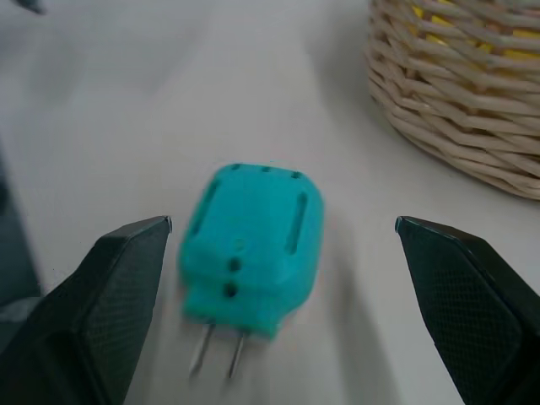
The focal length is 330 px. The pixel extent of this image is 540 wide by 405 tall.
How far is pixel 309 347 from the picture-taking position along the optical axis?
4.75 inches

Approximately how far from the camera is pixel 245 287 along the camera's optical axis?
10.5 centimetres

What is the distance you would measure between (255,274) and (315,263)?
25 mm

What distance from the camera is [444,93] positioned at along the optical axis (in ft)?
0.517

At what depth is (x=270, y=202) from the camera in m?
0.122

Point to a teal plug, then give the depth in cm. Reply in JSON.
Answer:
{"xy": [253, 245], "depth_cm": 11.0}

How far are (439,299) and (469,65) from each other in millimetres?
113

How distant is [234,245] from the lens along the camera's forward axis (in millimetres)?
110

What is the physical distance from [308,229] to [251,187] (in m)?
0.027

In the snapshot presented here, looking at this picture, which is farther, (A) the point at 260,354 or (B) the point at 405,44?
(B) the point at 405,44

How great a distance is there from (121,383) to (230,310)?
0.044 m

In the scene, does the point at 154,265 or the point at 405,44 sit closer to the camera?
the point at 154,265

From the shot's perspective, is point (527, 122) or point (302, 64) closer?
point (527, 122)

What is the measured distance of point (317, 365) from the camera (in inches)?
4.59

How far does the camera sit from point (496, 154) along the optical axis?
0.507 ft

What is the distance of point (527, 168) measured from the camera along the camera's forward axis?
0.149 m

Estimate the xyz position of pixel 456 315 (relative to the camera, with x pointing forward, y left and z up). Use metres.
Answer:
(0.071, -0.041, -0.025)

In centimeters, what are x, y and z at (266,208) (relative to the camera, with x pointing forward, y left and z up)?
(12.0, 0.0, -0.2)
